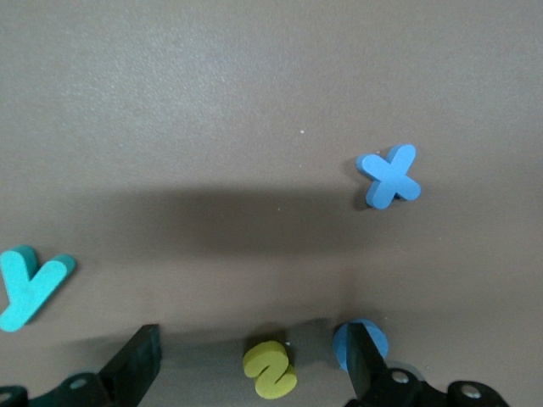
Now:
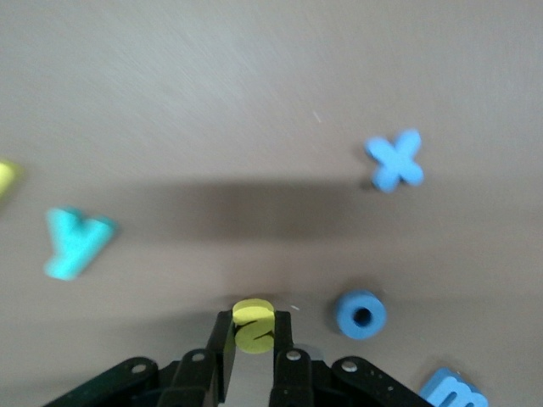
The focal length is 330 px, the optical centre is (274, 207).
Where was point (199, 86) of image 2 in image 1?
[168, 100]
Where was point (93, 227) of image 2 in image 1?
[47, 267]
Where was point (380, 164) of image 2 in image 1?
[373, 181]
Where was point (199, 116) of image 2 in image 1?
[169, 134]
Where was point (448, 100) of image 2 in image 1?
[442, 109]
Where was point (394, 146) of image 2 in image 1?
[388, 160]
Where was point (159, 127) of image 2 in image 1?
[123, 148]
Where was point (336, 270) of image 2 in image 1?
[330, 299]
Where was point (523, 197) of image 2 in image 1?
[526, 209]
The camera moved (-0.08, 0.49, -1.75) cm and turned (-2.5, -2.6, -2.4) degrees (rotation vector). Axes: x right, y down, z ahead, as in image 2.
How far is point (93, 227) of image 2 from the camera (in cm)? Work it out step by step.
Same point in image 1: (47, 267)
Lens distortion: small
With the camera's turn undone = (47, 267) rotated by (2.5, 2.6, 2.4) degrees = (68, 242)
Disparity in x = 68 − 93 = -25 px
Pixels from centre = 68 − 274 = -206 px
Depth = (focal length × move right − pixels from centre × move ahead) ÷ disparity = (330 × (-0.08) − (-206) × (-1.75)) ÷ (-25) = (-26.4 − 360.5) ÷ (-25) = -386.9 ÷ (-25) = 15.5 cm
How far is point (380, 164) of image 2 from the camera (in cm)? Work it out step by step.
Same point in image 1: (373, 181)
Lens distortion: small
With the camera's turn undone = (373, 181) rotated by (2.5, 2.6, 2.4) degrees = (391, 171)
Disparity in x = 391 − 380 = 11 px
Pixels from centre = 391 − 274 = 117 px
Depth = (focal length × move right − pixels from centre × move ahead) ÷ disparity = (330 × (-0.08) − 117 × (-1.75)) ÷ 11 = (-26.4 − (-204.75)) ÷ 11 = 178.35 ÷ 11 = 16.2 cm
